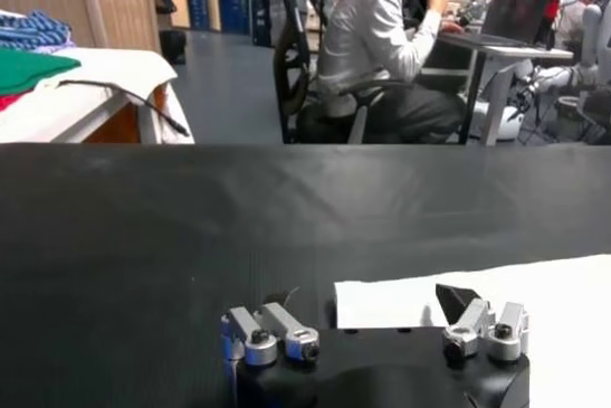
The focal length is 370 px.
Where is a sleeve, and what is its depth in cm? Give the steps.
Pixel: (401, 53)
Edges: (361, 29), (432, 49)
Apparent span = √((432 - 361)² + (49 - 29)²) = 74 px
True span ≈ 26.9 cm
Depth = focal length × true span / apparent span = 370 × 26.9 / 74 = 134.5 cm
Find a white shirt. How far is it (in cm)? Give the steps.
Pixel: (369, 51)
Edges: (322, 44), (417, 74)
Apparent span = √((417 - 322)² + (74 - 44)²) = 100 px
True span ≈ 38.7 cm
Depth = focal length × true span / apparent span = 370 × 38.7 / 100 = 143.2 cm
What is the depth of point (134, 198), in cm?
33.0
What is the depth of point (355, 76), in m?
1.425
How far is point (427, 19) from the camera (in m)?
1.360
